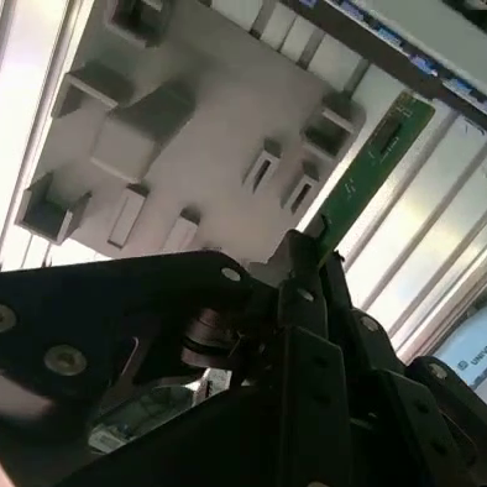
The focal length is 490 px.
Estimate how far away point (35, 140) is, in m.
0.386
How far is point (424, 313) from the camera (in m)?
0.467
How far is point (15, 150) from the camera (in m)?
0.390
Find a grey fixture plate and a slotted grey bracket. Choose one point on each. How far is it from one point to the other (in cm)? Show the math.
Grey fixture plate: at (256, 98), depth ≈ 36.2 cm
Slotted grey bracket: at (97, 80), depth ≈ 34.0 cm
Difference across the image ≈ 11.1 cm
Depth difference = 36.2 - 34.0 = 2.2 cm
Total distance = sqrt(difference across the image^2 + depth difference^2) = sqrt(11.1^2 + 2.2^2) = 11.3 cm
